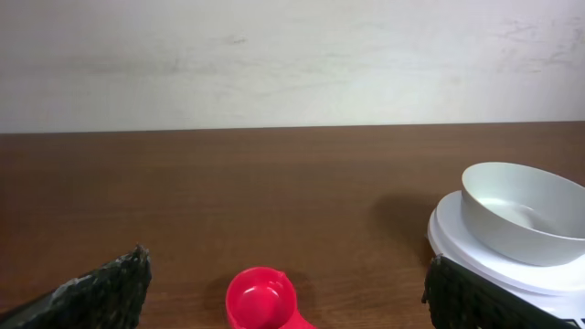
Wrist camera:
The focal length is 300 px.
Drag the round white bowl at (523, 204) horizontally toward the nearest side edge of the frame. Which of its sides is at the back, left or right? left
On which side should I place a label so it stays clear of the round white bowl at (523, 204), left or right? left
